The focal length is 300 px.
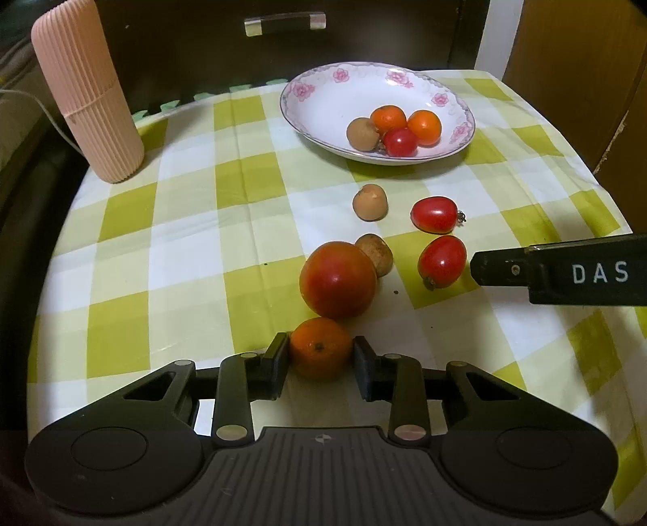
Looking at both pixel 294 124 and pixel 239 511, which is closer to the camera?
pixel 239 511

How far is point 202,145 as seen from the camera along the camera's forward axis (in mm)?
257

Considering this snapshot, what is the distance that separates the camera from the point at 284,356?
130 millimetres

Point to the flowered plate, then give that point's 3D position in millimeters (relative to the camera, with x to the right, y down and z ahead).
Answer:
(323,101), at (1, -177, 275)

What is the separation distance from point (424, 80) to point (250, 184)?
224 mm

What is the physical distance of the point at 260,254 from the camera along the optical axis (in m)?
0.20

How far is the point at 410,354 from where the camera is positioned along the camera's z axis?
0.17 m

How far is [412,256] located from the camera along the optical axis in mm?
201

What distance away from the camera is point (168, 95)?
0.966ft

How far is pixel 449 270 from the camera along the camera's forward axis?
174mm

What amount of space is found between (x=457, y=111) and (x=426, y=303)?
20.2 cm

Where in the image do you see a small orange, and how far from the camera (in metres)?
(319, 347), 0.139 metres

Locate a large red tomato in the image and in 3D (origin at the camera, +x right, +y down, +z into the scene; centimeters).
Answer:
(337, 278), at (0.7, 0.2, 15.0)

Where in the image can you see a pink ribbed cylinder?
(87, 93)

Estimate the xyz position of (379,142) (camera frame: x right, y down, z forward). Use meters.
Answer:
(0.047, -0.108, 0.229)

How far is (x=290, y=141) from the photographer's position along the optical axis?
0.26 meters

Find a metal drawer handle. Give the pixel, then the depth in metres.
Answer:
[285,22], 0.242 metres

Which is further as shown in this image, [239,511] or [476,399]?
[476,399]

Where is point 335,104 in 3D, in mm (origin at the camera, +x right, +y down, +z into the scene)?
(13, -175, 277)

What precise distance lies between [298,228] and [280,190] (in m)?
0.04

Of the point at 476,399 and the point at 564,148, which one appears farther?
the point at 564,148

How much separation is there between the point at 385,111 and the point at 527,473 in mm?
261
